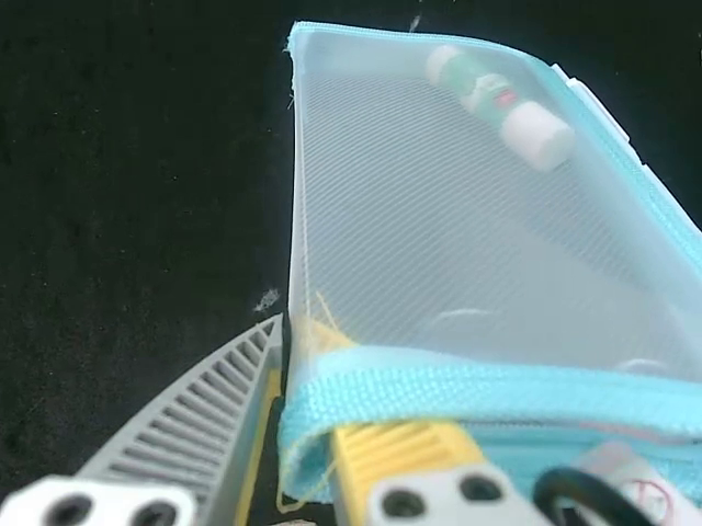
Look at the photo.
Operator: What is the depth value of the pouch seen at (461, 252), in cm?
Robot: 20.1
Operator: i need the depth for the point at (657, 192)
(Unit: cm)
Robot: 21.9
Operator: In three-dimensional space, how far apart are the point at (136, 239) and the pouch seen at (461, 252), in cm?
Robot: 16.2
Operator: I'd like the distance from the camera to the point at (136, 239). (Unit: cm)
Robot: 25.5
